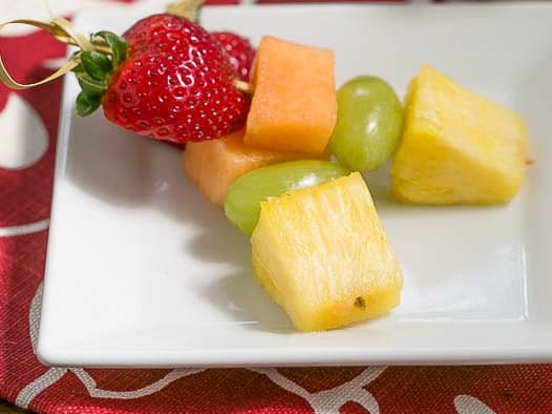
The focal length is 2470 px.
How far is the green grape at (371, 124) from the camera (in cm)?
62.7
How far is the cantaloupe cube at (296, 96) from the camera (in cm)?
62.4
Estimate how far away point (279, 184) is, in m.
0.616
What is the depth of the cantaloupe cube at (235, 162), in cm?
62.8
